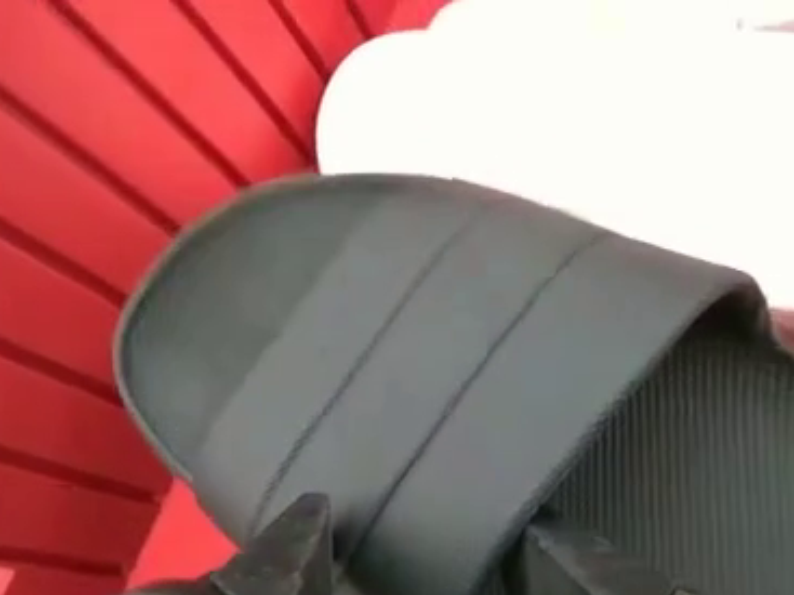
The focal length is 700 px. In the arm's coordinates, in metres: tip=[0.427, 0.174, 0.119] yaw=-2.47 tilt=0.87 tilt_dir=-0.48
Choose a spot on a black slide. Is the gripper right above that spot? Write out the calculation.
Black slide: at (457, 371)
Where the gripper would land: (418, 518)
Error right in the picture ≈ 0.009 m
Error up in the picture ≈ 0.022 m
Picture right, in the arm's axes = (cos(yaw), sin(yaw)) = (cos(-2.47), sin(-2.47)) = (-0.783, -0.622)
Picture up, in the arm's axes = (-sin(yaw), cos(yaw)) = (0.622, -0.783)
Move = error right * picture right + error up * picture up = 0.009 * (-0.783, -0.622) + 0.022 * (0.622, -0.783) = (0.007, -0.023) m
New position = tip + move = (0.427, 0.174) + (0.007, -0.023) = (0.434, 0.151) m
Length of the move = sqrt(0.007^2 + (-0.023)^2) = 0.024 m
Lined up (within 0.02 m)? 0.024 >= 0.02, so no
